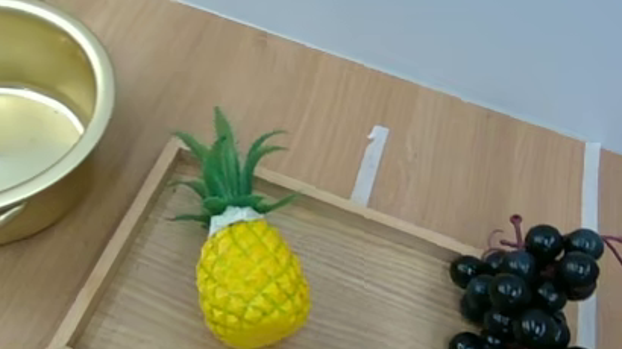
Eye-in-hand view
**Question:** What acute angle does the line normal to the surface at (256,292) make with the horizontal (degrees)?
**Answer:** 73

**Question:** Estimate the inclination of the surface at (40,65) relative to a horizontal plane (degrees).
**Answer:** 81

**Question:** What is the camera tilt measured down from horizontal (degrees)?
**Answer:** 53

